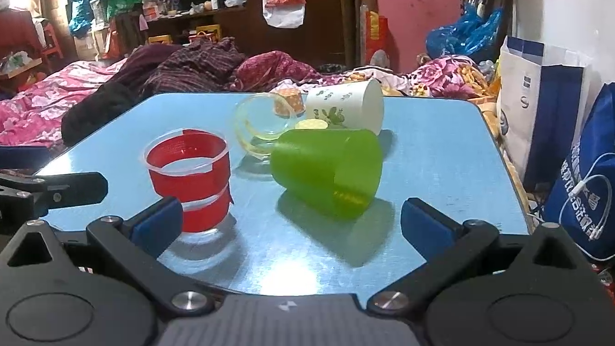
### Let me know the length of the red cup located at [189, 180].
9.1 cm.

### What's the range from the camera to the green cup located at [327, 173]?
26.4 cm.

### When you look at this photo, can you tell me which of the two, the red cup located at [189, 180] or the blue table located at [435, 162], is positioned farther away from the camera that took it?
The blue table.

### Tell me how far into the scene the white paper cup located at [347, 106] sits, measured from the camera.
38.5 cm.

